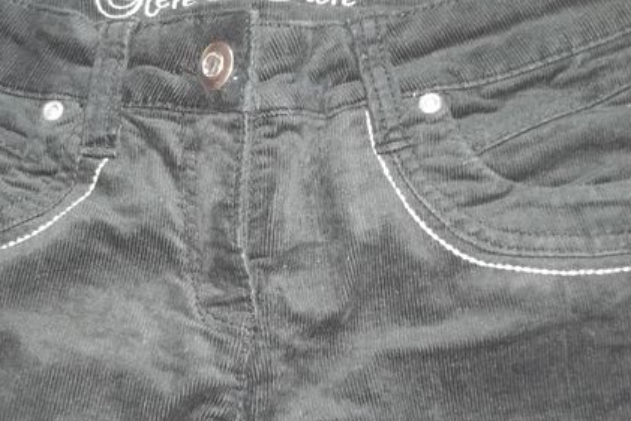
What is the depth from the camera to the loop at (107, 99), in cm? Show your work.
Edges: (115, 21), (98, 158)
Physical size across the line of sight ~ 5.8 cm
Size in pixels = sqrt((115 - 98)**2 + (158 - 21)**2) = 138 px
Focal length ~ 970 px
Depth = focal length * physical size / size in pixels = 970 * 5.8 / 138 = 40.8 cm
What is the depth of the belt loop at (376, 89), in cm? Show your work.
Edges: (370, 16), (396, 143)
Physical size across the line of sight ~ 5.4 cm
Size in pixels = sqrt((396 - 370)**2 + (143 - 16)**2) = 130 px
Depth = focal length * physical size / size in pixels = 970 * 5.4 / 130 = 40.3 cm
